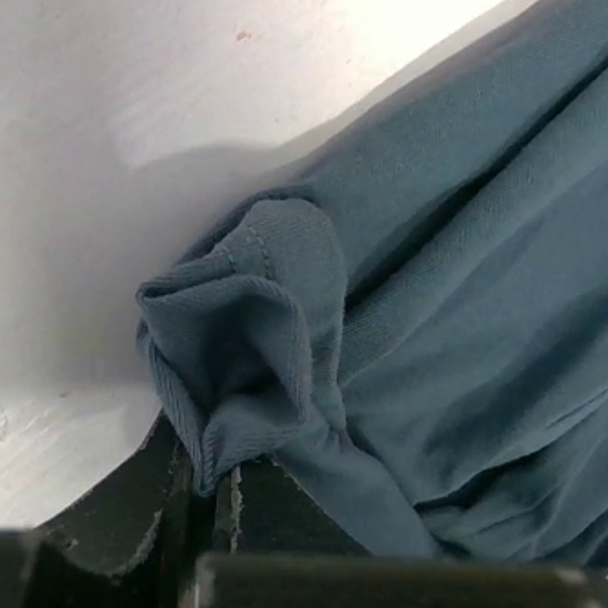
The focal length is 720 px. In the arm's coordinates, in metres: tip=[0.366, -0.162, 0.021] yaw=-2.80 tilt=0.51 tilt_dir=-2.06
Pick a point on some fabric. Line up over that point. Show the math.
Fabric: at (532, 315)
Spot straight below the gripper: (201, 381)
Gap right in the picture ≈ 0.083 m
Gap up in the picture ≈ 0.006 m
Picture right, in the arm's axes = (cos(yaw), sin(yaw)) = (cos(-2.80), sin(-2.80)) = (-0.942, -0.335)
Picture up, in the arm's axes = (-sin(yaw), cos(yaw)) = (0.335, -0.942)
Move = gap right × picture right + gap up × picture up = 0.083 × (-0.942, -0.335) + 0.006 × (0.335, -0.942) = (-0.076, -0.033) m
New position = tip + move = (0.366, -0.162) + (-0.076, -0.033) = (0.290, -0.195) m
Distance to move = √((-0.076)² + (-0.033)²) = 0.083 m
Lined up before moving (within 0.02 m)? 0.083 ≥ 0.02, so no
